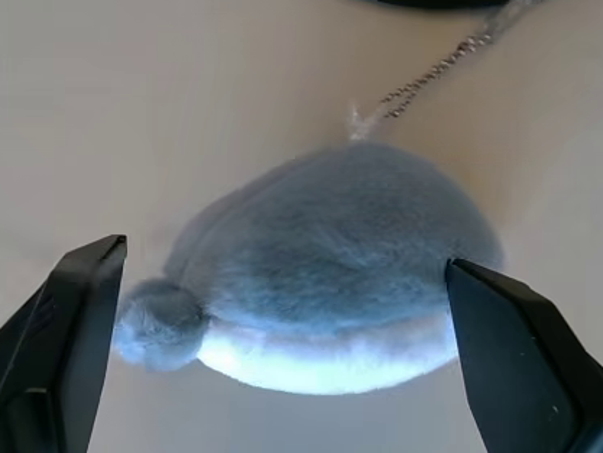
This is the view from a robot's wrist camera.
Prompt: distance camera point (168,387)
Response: Somewhere near 20.8 centimetres.

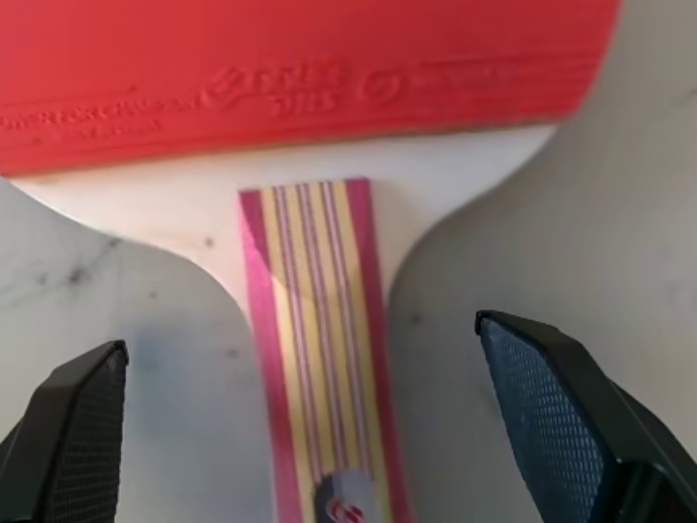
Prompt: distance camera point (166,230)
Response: Somewhere near 11.8 centimetres.

